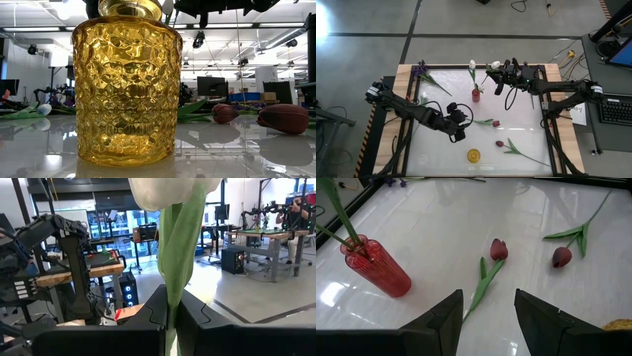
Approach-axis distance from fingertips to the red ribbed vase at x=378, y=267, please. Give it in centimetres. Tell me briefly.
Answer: Still 13.1 centimeters.
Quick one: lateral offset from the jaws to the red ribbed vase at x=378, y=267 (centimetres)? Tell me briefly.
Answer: 15.8 centimeters to the left or so.
